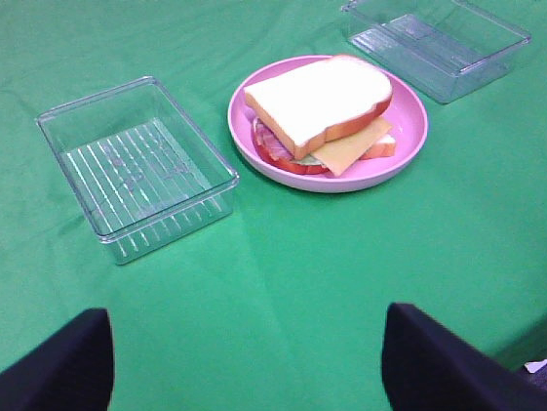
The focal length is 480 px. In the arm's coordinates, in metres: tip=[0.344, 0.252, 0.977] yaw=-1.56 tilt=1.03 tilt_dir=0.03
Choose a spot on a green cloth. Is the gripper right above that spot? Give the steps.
Green cloth: at (249, 324)
Where the gripper would land: below the picture
Offset right in the picture ≈ 0.003 m
Offset up in the picture ≈ 0.122 m
Picture right, in the arm's axes = (cos(yaw), sin(yaw)) = (cos(-1.56), sin(-1.56)) = (0.011, -1.000)
Picture up, in the arm's axes = (-sin(yaw), cos(yaw)) = (1.000, 0.011)
Move = offset right · picture right + offset up · picture up = 0.003 · (0.011, -1.000) + 0.122 · (1.000, 0.011) = (0.122, -0.002) m
Target = tip + move = (0.344, 0.252) + (0.122, -0.002) = (0.466, 0.250) m
Length of the move = √(0.122² + (-0.002)²) = 0.122 m
Lined up (within 0.02 m)? 0.122 ≥ 0.02, so no
